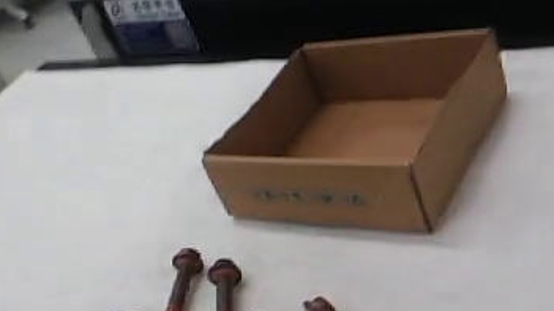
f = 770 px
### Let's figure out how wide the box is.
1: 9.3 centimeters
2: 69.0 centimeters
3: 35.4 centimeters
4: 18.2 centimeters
4

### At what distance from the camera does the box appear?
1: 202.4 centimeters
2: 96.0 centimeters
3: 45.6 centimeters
3

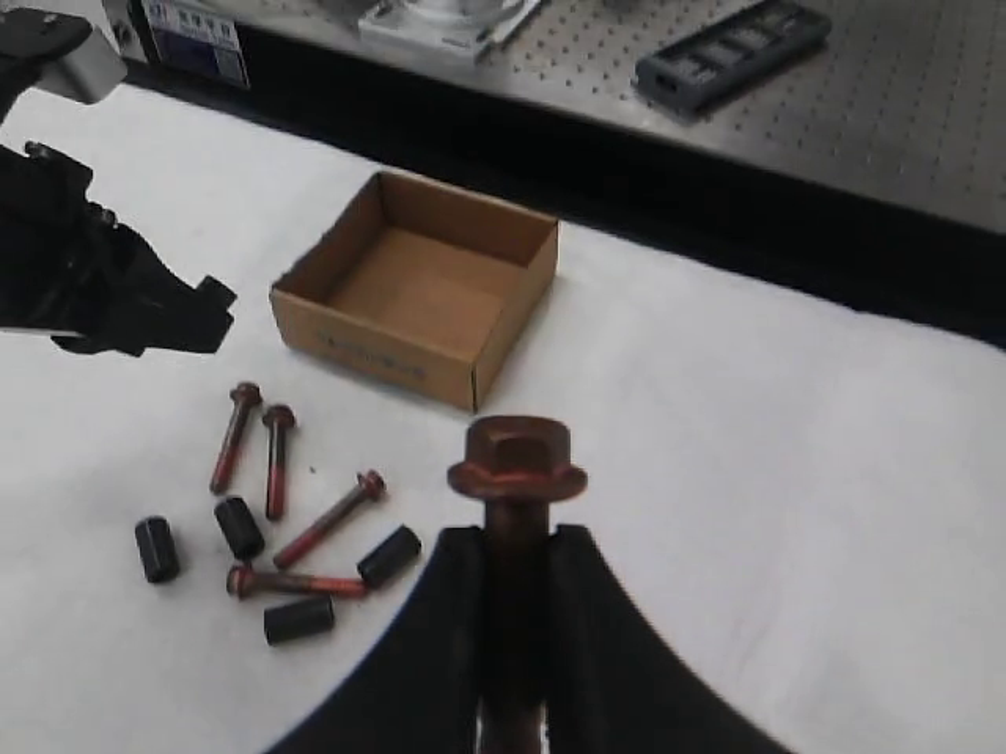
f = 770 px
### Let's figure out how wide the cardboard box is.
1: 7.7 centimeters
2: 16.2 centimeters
2

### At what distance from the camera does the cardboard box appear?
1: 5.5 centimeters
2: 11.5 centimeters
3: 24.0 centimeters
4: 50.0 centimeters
4

